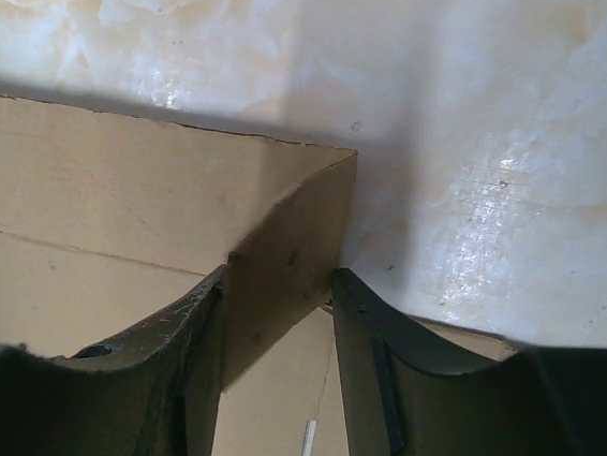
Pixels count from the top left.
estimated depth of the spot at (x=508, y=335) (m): 0.15
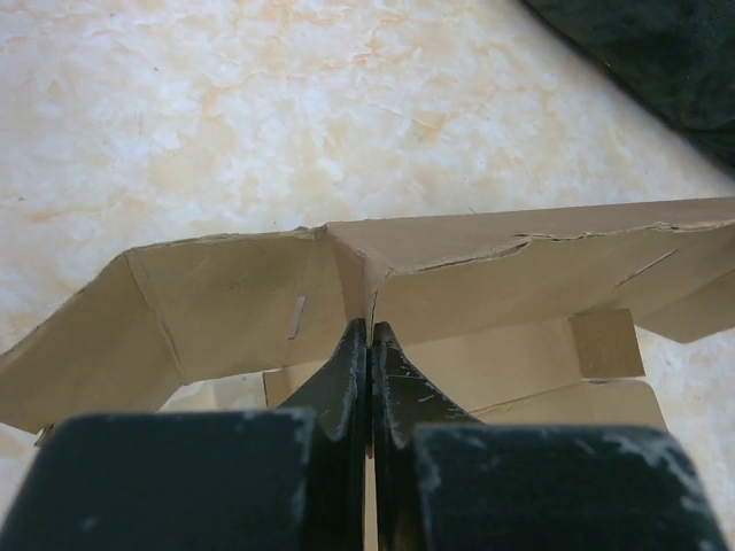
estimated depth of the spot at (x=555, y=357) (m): 0.39
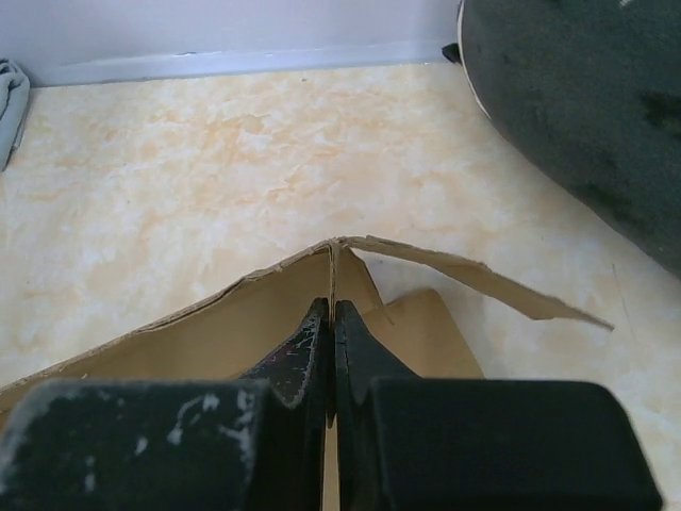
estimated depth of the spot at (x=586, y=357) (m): 0.32
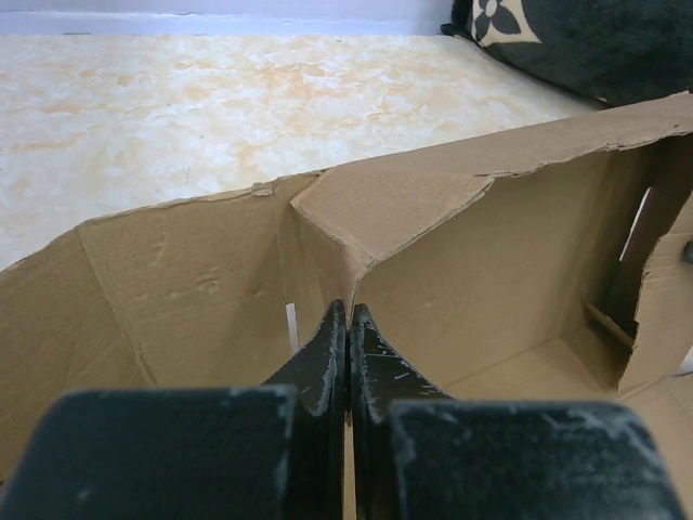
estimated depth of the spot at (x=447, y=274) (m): 0.23
